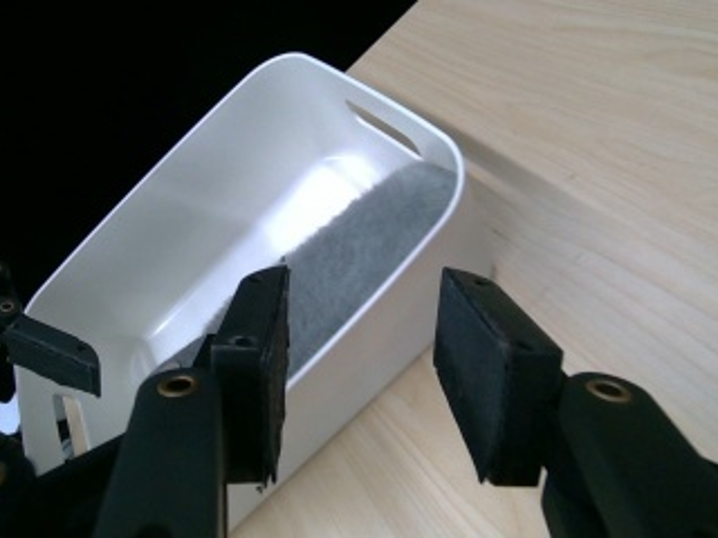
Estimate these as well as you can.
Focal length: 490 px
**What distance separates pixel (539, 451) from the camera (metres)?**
0.076 m.

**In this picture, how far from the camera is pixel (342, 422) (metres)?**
0.276 m.

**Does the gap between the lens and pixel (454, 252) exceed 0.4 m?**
No.

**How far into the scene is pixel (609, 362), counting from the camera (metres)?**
0.246 m.

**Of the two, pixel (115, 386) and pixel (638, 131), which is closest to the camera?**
Pixel (638, 131).

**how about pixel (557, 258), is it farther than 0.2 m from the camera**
Yes.

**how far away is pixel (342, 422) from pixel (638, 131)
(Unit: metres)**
0.238 m.

